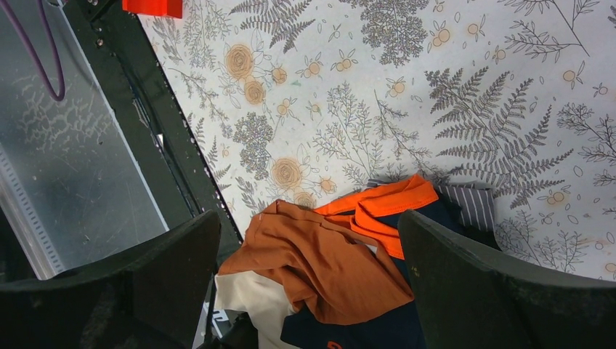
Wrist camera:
camera-to-spot at <99, 144> minus camera-to-spot at <515, 299>, in cm? Just the number.
44.3
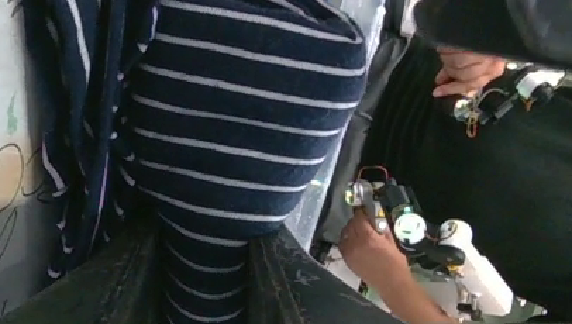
camera-to-spot at <560, 226> minus camera-to-spot at <61, 9>, in cm? Just the number.
82.6
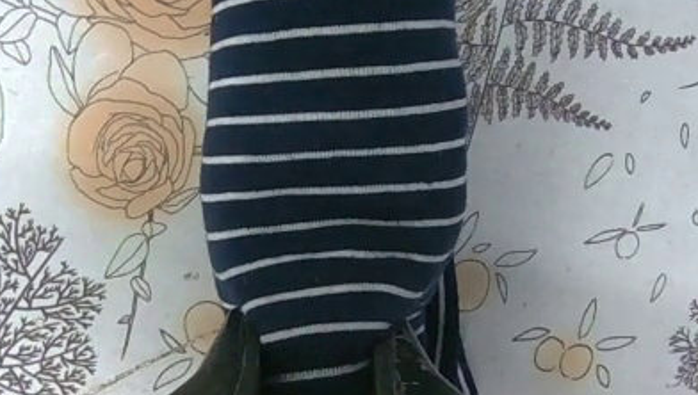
camera-to-spot at <519, 66> minus camera-to-spot at <38, 0>, in cm? Just the number.
2.5
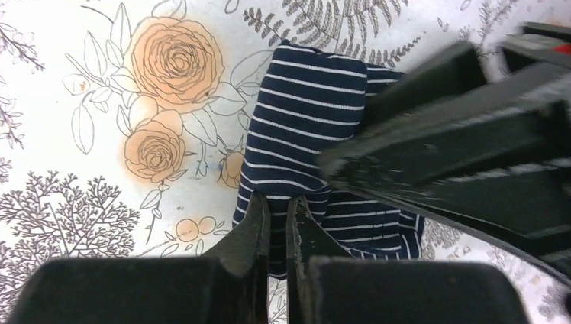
camera-to-spot at <18, 176> minus camera-to-spot at <395, 277>, in cm? Just the number.
10.1
